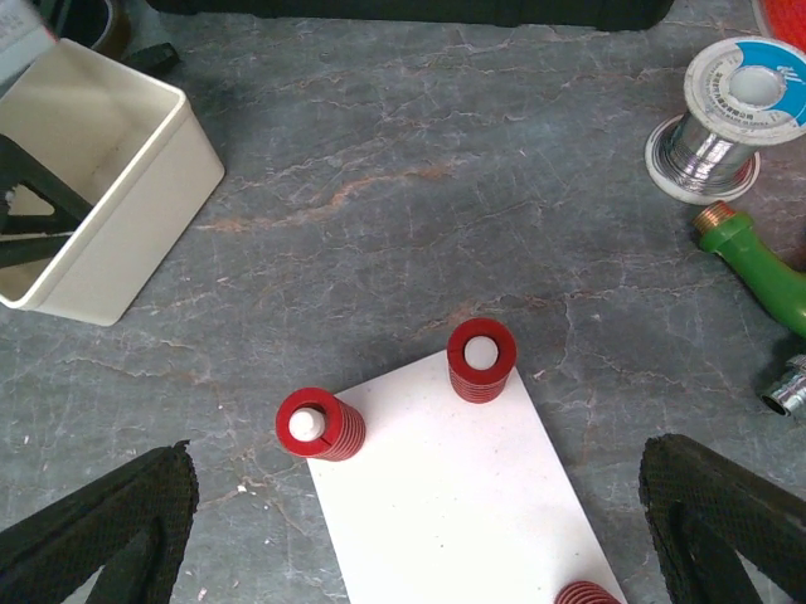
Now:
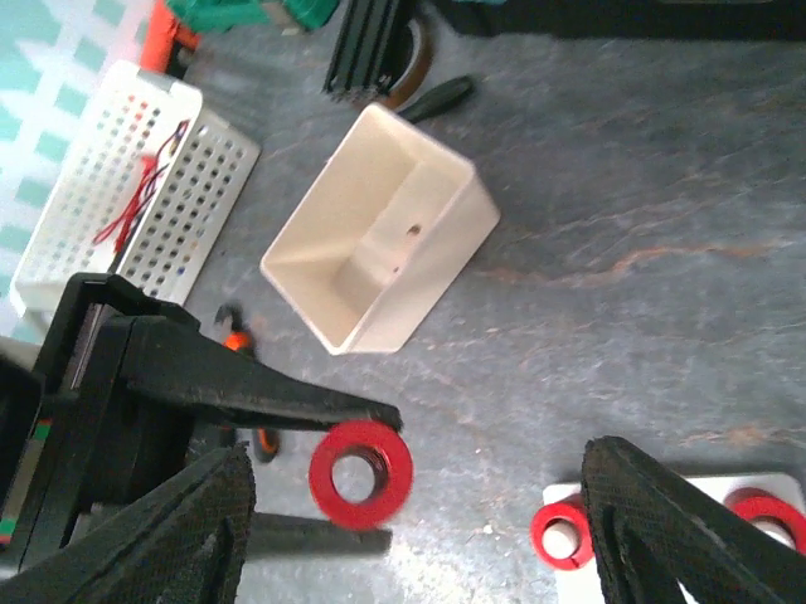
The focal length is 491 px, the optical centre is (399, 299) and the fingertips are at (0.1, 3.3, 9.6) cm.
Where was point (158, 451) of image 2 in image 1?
out of view
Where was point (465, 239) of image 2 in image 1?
[186, 191]
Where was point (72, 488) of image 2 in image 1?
out of view
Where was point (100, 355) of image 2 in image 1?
out of view
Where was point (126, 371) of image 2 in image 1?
out of view
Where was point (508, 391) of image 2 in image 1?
[246, 336]
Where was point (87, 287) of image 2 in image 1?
out of view
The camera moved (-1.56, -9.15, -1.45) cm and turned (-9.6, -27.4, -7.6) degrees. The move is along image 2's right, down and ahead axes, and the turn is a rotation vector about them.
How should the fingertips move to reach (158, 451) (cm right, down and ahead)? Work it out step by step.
Match in image 1: out of view, so can't triangulate
Estimated depth: about 15.1 cm
Right of the camera = (x - centre x) * depth / focal length = (158 - 399) * 15.1 / 491 = -7.4 cm
Down from the camera = (y - centre y) * depth / focal length = (451 - 299) * 15.1 / 491 = 4.7 cm
From the fingertips = (right, down, depth) - fingertips = (-7.4, 4.7, 15.1) - (0.1, 3.3, 9.6) = (-7.5, 1.4, 5.5) cm
Is that point where the fingertips would close? no
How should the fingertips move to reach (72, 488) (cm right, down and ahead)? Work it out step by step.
Match in image 1: out of view, so can't triangulate
Estimated depth: about 12.9 cm
Right of the camera = (x - centre x) * depth / focal length = (72 - 399) * 12.9 / 491 = -8.6 cm
Down from the camera = (y - centre y) * depth / focal length = (488 - 299) * 12.9 / 491 = 5.0 cm
From the fingertips = (right, down, depth) - fingertips = (-8.6, 5.0, 12.9) - (0.1, 3.3, 9.6) = (-8.7, 1.7, 3.3) cm
Is that point where the fingertips would close? no
